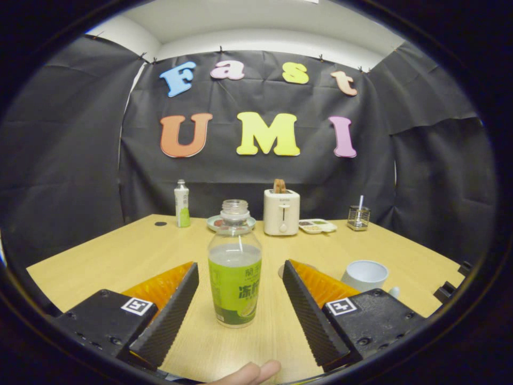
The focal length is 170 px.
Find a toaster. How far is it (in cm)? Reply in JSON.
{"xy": [280, 210], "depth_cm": 56.1}
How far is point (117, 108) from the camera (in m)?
0.674
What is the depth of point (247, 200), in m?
0.851
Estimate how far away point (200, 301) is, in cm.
23.3
